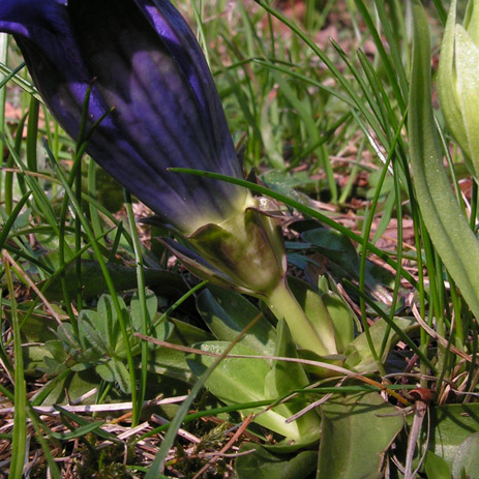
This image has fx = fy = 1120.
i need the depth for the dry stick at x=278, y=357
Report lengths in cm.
19.8 cm

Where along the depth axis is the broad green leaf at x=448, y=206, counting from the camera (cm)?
18.4 cm

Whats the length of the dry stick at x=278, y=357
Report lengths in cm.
5.2 cm

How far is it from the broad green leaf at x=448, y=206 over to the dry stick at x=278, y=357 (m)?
0.041 m

